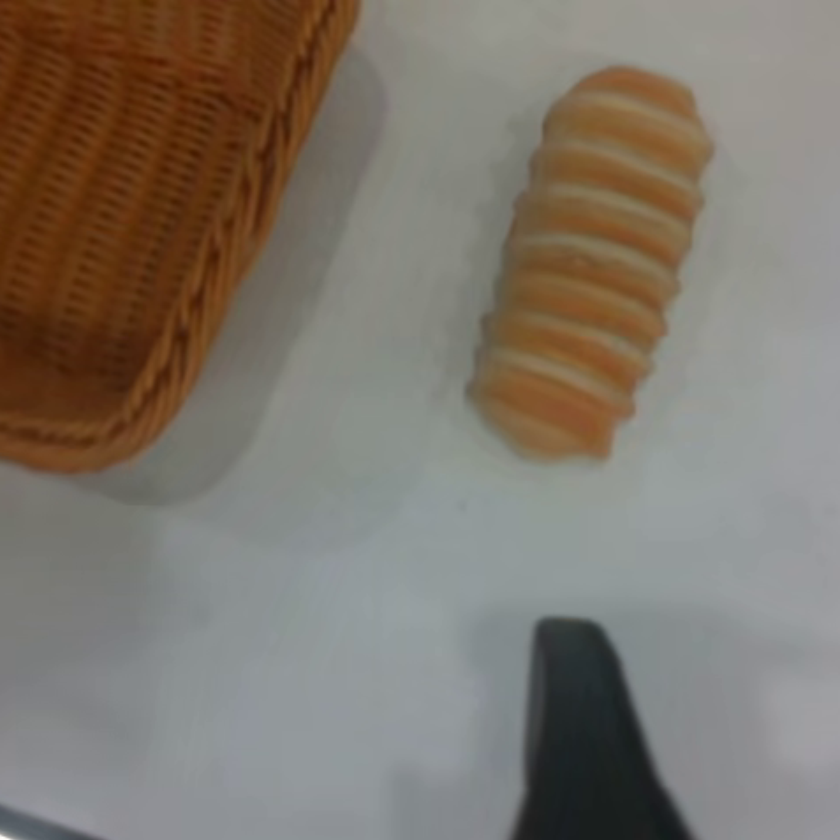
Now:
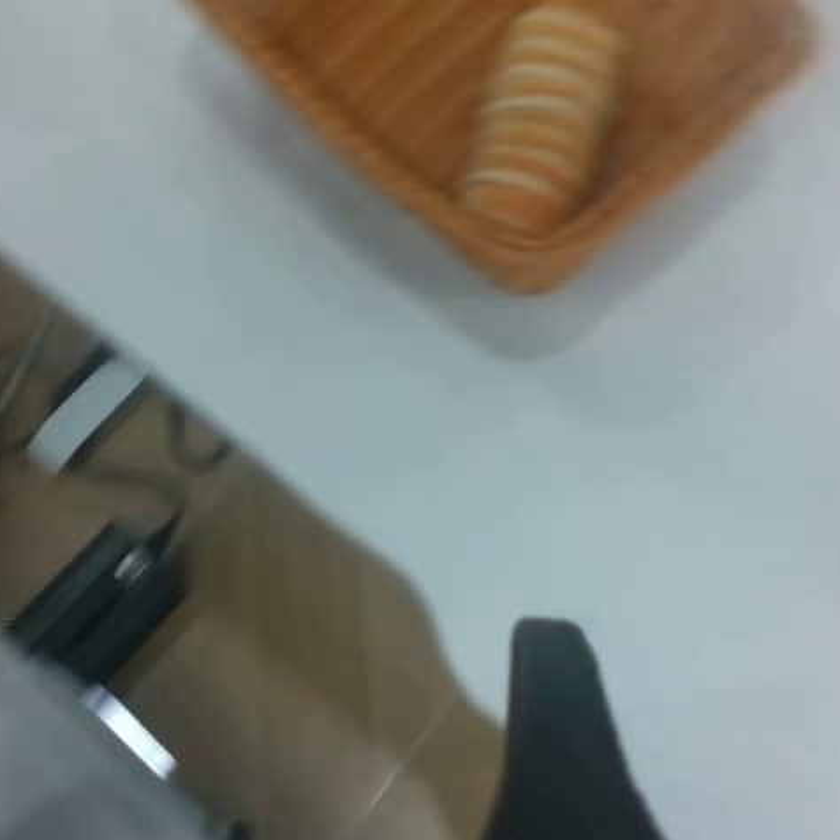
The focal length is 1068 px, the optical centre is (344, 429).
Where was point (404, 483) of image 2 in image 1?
[65, 707]
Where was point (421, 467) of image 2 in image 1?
[80, 677]
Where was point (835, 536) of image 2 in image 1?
[593, 581]
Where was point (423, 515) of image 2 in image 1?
[102, 741]
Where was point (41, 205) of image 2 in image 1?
out of view
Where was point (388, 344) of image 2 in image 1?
out of view
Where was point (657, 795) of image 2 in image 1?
out of view
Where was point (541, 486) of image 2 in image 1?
[235, 647]
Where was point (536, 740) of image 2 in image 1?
on the gripper
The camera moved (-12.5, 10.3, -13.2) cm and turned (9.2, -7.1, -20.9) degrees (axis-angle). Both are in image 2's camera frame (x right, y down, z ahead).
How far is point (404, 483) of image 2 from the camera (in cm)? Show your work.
In image 1: (65, 707)
Lens distortion: small
With the camera's turn undone = (65, 707) rotated by (-9.2, 7.1, 20.9) degrees = (78, 785)
Shift in x = 78 - 404 = -326 px
Pixels from centre = 78 - 344 = -266 px
Depth = (focal length · move right - pixels from centre · move ahead) / shift = (1068 · (-12.5) - (-266) · (-13.2)) / (-326) = (-13350 - 3511.2) / (-326) = -16861.2 / (-326) = 51.7 cm
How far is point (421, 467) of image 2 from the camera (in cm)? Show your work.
In image 1: (80, 677)
Lens distortion: small
With the camera's turn undone = (80, 677) rotated by (-9.2, 7.1, 20.9) degrees = (103, 762)
Shift in x = 103 - 421 = -318 px
Pixels from centre = 103 - 344 = -241 px
Depth = (focal length · move right - pixels from centre · move ahead) / shift = (1068 · (-12.5) - (-241) · (-13.2)) / (-318) = (-13350 - 3181.2) / (-318) = -16531.2 / (-318) = 52.0 cm
